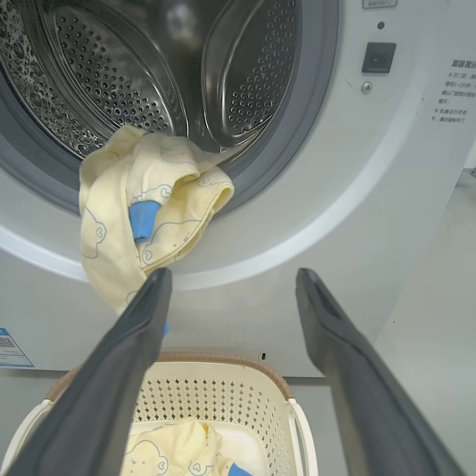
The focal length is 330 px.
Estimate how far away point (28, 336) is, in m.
0.45
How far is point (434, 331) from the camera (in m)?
0.61
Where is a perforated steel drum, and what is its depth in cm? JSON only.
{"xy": [109, 67], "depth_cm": 57.2}
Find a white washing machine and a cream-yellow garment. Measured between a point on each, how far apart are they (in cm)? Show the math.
White washing machine: pixel (405, 198), depth ≈ 30.0 cm
Cream-yellow garment: pixel (141, 211), depth ≈ 29.4 cm
Gap in the image plane ≈ 24.2 cm
Depth gap = 30.0 - 29.4 = 0.6 cm
Total distance = sqrt(gap in the image plane^2 + depth gap^2) = sqrt(24.2^2 + 0.6^2) = 24.2 cm
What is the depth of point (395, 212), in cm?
30.9
